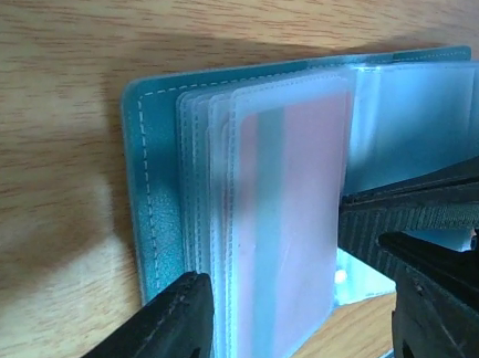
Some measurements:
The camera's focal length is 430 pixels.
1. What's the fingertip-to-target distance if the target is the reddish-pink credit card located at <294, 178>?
The reddish-pink credit card located at <294, 178> sits 3.6 cm from the gripper's fingertips.
